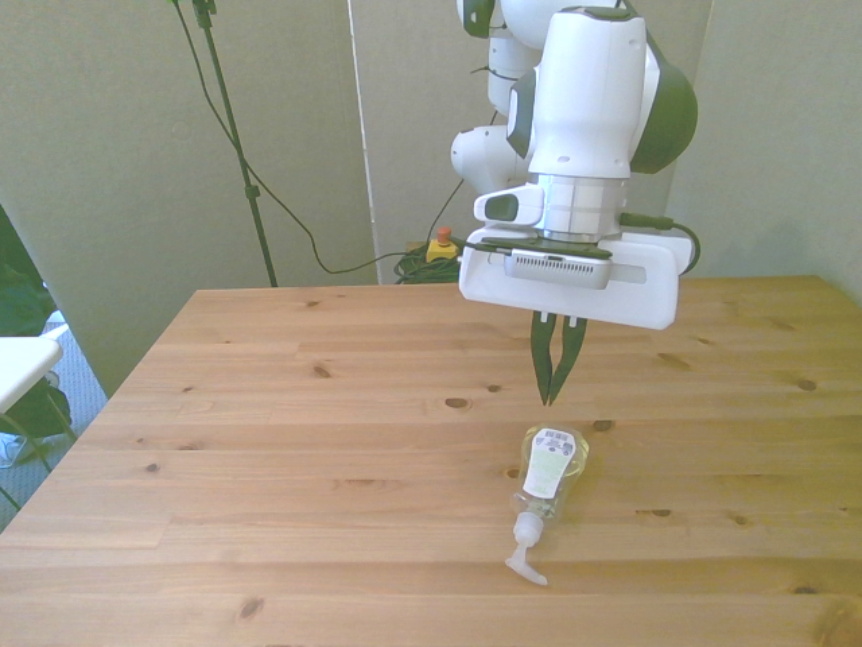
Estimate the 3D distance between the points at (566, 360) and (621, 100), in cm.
23.0
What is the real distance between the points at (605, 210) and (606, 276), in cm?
6.0
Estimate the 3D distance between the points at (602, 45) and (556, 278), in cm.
18.8
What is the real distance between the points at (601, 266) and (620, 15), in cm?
19.4
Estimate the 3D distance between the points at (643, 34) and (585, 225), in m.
0.15
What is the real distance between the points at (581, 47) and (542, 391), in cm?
30.3
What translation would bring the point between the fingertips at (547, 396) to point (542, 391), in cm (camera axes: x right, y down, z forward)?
-0.8, -0.7, -1.1
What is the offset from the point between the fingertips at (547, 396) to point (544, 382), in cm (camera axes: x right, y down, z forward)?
-0.6, -1.7, -1.5
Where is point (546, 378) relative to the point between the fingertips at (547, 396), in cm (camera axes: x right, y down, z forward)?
-0.5, -2.1, -1.7
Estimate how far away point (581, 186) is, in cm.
43.2
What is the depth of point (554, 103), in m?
0.43
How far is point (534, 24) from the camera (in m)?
0.63
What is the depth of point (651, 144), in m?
0.50
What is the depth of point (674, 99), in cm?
49.0
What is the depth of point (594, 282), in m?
0.47
